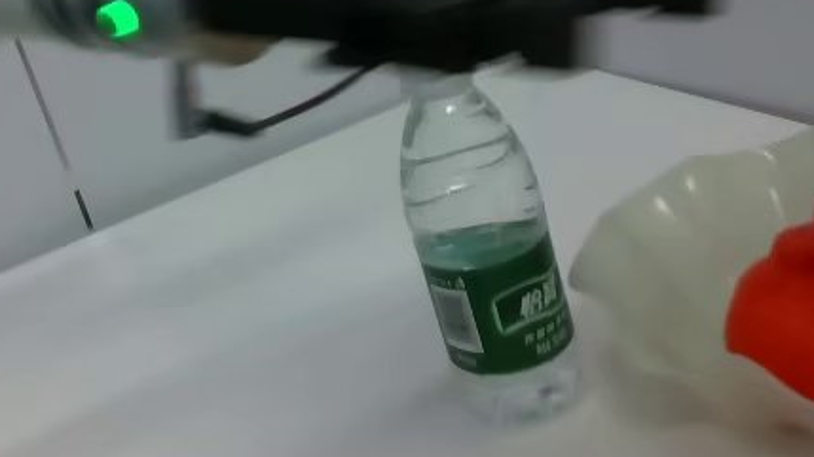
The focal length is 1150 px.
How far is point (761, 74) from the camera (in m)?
0.747
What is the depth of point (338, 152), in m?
0.919
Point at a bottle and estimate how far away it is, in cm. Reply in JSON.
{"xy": [471, 190], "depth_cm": 48.7}
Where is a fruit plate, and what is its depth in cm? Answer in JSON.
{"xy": [665, 256], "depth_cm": 55.4}
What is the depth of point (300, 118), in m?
0.983
